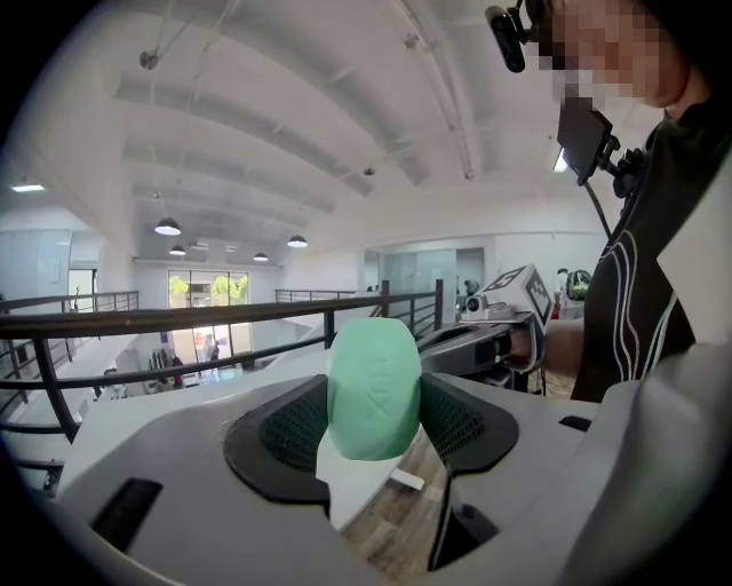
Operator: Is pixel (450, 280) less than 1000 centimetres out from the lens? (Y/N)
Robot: Y
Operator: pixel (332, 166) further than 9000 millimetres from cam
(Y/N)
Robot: N
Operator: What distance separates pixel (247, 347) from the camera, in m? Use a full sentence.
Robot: Pixel (247, 347) lies at roughly 7.296 metres from the camera.
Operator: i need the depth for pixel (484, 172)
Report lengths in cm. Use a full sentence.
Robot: The depth of pixel (484, 172) is 321.3 centimetres.
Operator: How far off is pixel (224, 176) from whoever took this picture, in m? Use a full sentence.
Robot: The distance from the camera to pixel (224, 176) is 3.192 metres.
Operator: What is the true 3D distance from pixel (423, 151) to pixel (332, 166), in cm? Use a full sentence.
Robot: The distance from pixel (423, 151) to pixel (332, 166) is 228.1 centimetres.
